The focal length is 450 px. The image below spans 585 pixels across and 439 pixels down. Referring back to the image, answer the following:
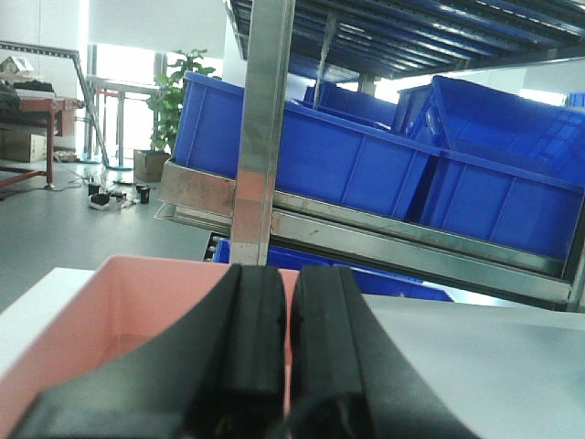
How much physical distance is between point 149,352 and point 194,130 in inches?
29.16

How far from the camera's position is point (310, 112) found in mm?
804

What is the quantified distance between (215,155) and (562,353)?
60.8 centimetres

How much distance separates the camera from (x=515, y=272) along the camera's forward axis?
0.83 metres

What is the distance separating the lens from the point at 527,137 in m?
1.12

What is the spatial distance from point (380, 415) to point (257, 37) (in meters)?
0.71

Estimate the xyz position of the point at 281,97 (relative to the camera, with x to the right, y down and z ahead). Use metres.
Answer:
(-0.001, -0.163, 0.727)

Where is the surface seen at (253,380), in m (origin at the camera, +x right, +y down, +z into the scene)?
(-0.005, 0.029, 0.073)

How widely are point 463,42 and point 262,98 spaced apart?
0.80m

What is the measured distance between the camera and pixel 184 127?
0.80 m

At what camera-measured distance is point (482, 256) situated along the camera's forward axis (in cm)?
84.5

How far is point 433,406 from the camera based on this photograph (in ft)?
0.21

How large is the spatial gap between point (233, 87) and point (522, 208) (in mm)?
595

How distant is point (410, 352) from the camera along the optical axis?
1.935 feet

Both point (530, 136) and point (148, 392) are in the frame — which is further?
point (530, 136)

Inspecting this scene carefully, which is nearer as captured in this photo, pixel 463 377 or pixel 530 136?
pixel 463 377

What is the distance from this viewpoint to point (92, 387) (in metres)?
0.06

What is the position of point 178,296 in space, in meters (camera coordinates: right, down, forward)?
(-0.112, 0.107, 0.492)

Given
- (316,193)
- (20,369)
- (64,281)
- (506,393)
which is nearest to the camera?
(20,369)

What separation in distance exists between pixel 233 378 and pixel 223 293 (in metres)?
0.03

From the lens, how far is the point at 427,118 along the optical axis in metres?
1.04

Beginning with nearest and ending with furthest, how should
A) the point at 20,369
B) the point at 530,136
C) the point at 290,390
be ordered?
the point at 290,390
the point at 20,369
the point at 530,136

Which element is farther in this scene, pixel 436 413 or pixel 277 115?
pixel 277 115
